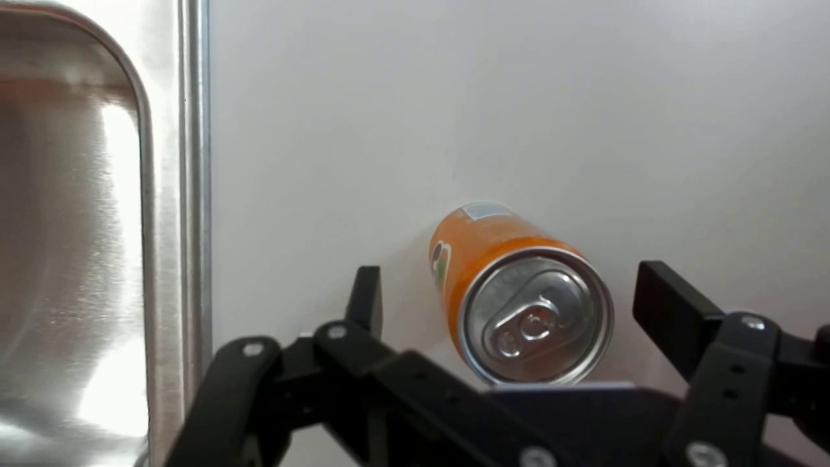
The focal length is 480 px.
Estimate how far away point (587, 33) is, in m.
0.242
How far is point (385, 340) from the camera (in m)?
0.266
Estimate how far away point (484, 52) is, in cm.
24.1
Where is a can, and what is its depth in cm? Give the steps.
Pixel: (522, 290)
Edges: (446, 315), (595, 271)
Size in the image = sqrt((595 - 446)^2 + (315 - 271)^2) = 155 px
Actual size ≈ 5.1 cm
Distance = focal length * actual size / size in the image = 480 * 5.1 / 155 = 15.8 cm
